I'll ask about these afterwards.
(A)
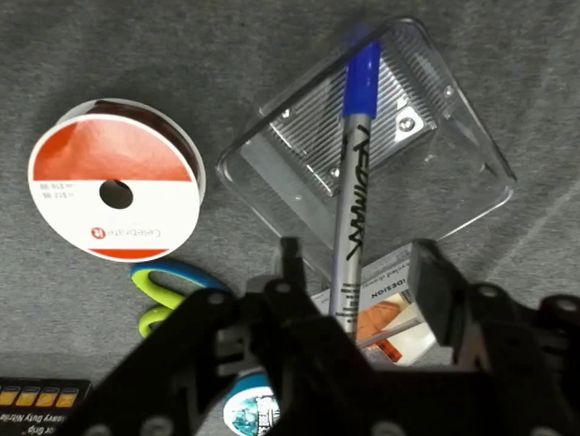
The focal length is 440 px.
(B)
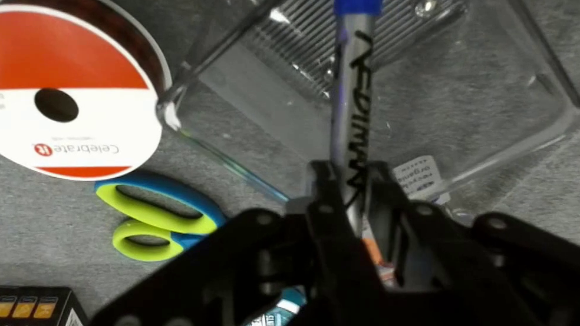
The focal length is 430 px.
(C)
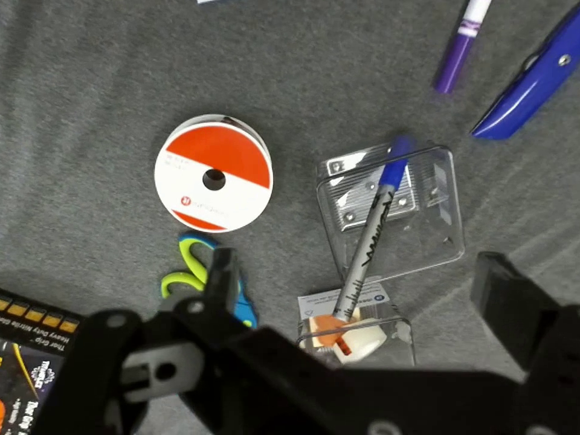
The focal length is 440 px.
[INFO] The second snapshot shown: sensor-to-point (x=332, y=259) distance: 9.8 cm.
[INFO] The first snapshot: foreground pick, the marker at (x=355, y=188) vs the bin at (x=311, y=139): The marker.
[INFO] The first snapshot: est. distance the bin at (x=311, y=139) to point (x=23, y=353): 30.5 cm.
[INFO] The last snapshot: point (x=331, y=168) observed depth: 40.0 cm.
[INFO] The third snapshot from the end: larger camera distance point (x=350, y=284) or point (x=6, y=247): Point (x=6, y=247).
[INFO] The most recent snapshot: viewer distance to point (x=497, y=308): 14.8 cm.
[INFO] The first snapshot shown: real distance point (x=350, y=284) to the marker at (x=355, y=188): 4.6 cm.
